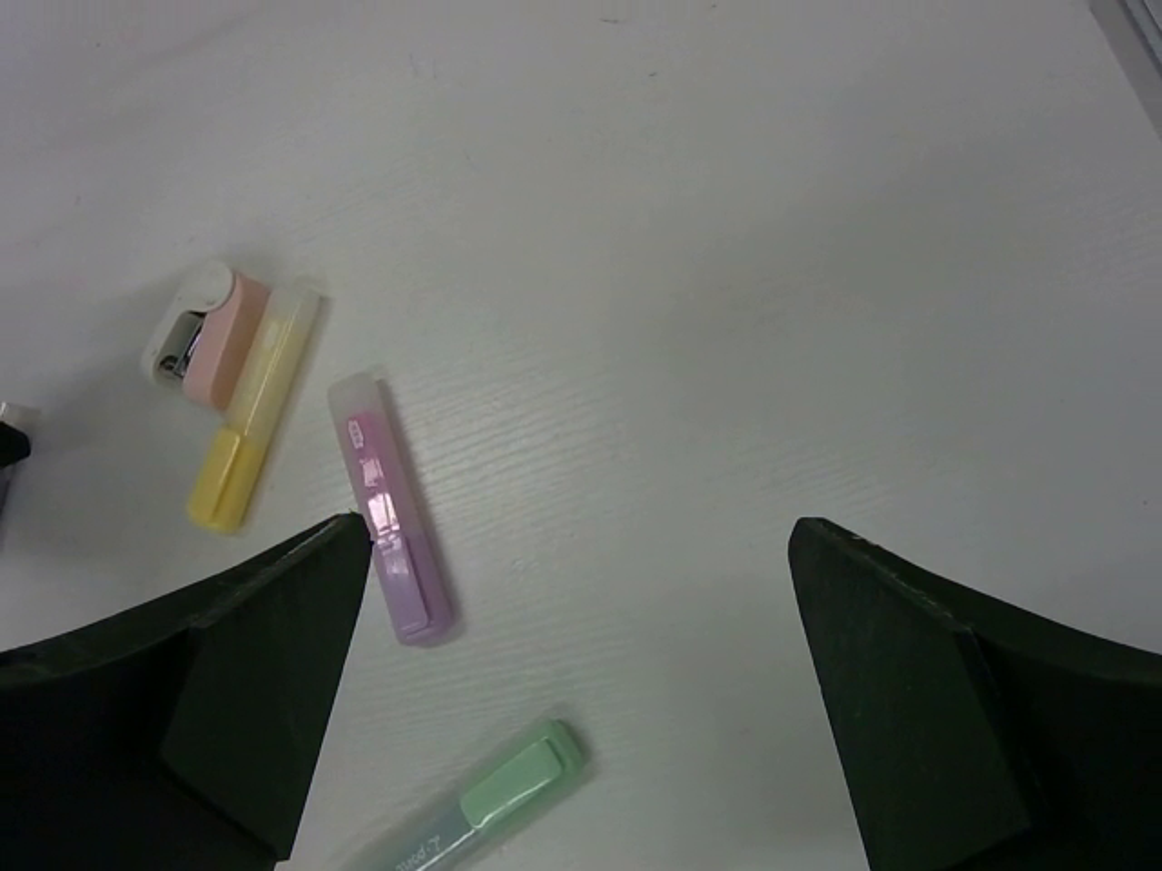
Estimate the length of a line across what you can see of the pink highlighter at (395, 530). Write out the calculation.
Actual size ≈ 11.7 cm
Edge pixels: (350, 378), (428, 639)
Apparent size = √((428 − 350)² + (639 − 378)²) = 272 px
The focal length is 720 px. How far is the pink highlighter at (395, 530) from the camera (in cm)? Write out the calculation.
Distance = focal length × actual size ÷ apparent size = 720 × 11.7 ÷ 272 = 31.0 cm
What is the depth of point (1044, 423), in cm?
25.2
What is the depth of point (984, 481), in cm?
25.3
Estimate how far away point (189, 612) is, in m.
0.092
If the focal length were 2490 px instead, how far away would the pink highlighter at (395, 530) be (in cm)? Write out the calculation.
Distance = focal length × actual size ÷ apparent size = 2490 × 11.7 ÷ 272 = 107.1 cm
